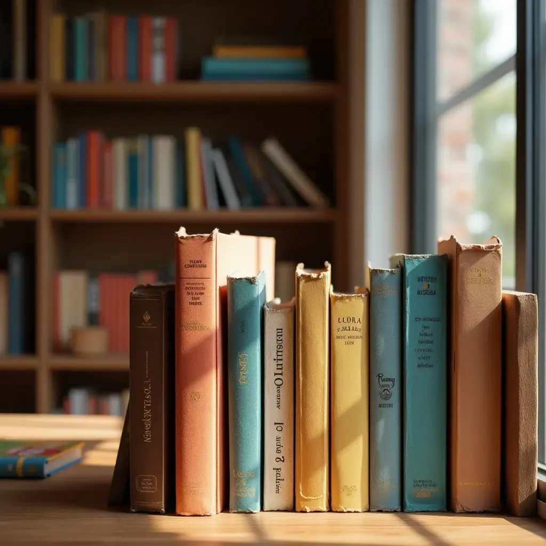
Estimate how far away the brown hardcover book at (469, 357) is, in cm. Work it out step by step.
Opposite edges: (469, 244), (469, 512)
True size: about 23.2 cm
Apparent size = 512 - 244 = 268 px
Focal length: about 1270 px
Depth = focal length * true size / apparent size = 1270 * 23.2 / 268 = 109.9 cm
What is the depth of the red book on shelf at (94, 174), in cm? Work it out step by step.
Opposite edges: (95, 130), (95, 207)
True size: about 14.2 cm
Apparent size = 207 - 130 = 77 px
Depth = focal length * true size / apparent size = 1270 * 14.2 / 77 = 234.2 cm
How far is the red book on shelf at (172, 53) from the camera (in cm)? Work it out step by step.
Opposite edges: (171, 17), (171, 82)
True size: about 11.8 cm
Apparent size = 82 - 17 = 65 px
Depth = focal length * true size / apparent size = 1270 * 11.8 / 65 = 230.6 cm
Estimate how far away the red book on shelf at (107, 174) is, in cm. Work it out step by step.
Opposite edges: (107, 141), (107, 208)
True size: about 12.4 cm
Apparent size = 208 - 141 = 67 px
Depth = focal length * true size / apparent size = 1270 * 12.4 / 67 = 235.0 cm
